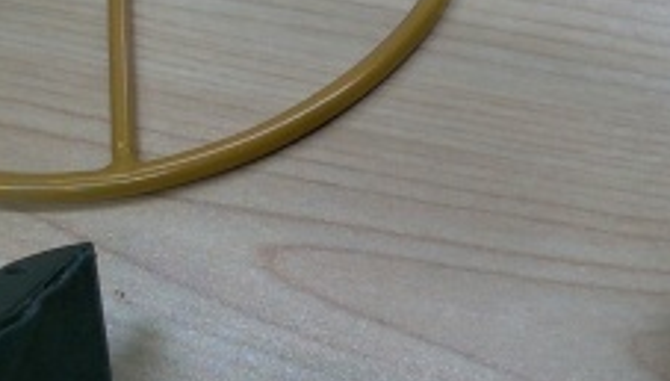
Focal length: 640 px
[INFO] nearer of point [391, 246] and point [51, 57]: Point [391, 246].
[INFO] camera range to point [461, 78]: 14 cm.
[INFO] camera range to point [476, 332]: 11 cm.
[INFO] viewer distance to point [284, 36]: 15 cm.
[INFO] point [541, 78] distance from lens: 14 cm.
[INFO] camera range to point [1, 78]: 15 cm.
[INFO] point-to-point distance point [476, 332]–point [1, 78]: 12 cm.
